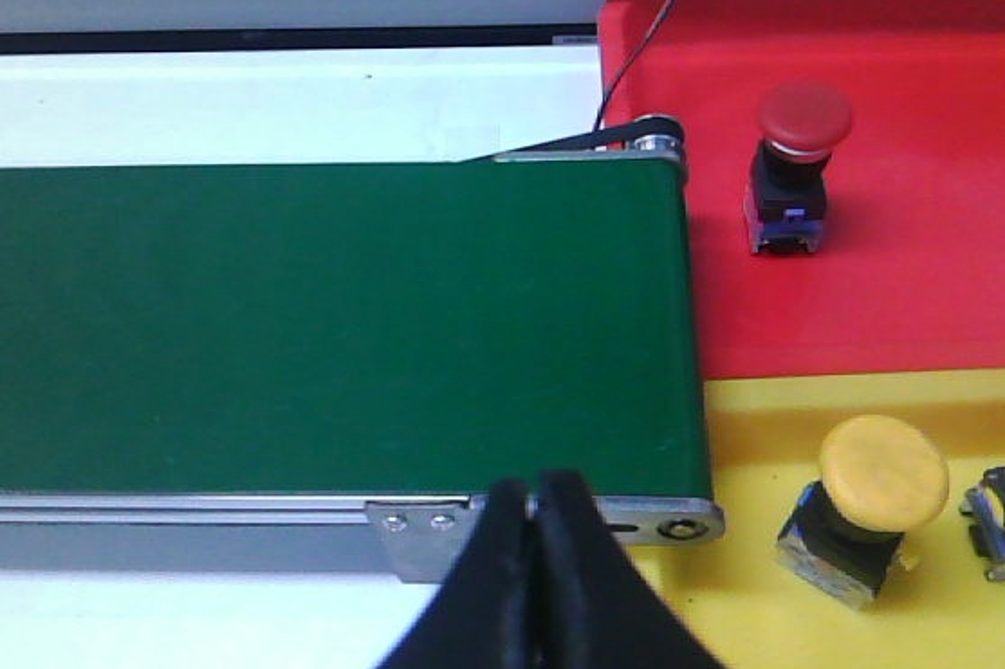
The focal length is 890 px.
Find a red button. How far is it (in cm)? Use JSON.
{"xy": [805, 116], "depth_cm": 35.9}
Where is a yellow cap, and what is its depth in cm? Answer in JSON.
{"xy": [885, 473], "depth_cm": 26.7}
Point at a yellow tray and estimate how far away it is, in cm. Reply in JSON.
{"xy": [996, 668], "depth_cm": 30.3}
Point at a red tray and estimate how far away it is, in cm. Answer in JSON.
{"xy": [964, 256], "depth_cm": 40.5}
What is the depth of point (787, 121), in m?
0.36
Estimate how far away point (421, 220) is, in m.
0.35
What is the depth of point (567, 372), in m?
0.31
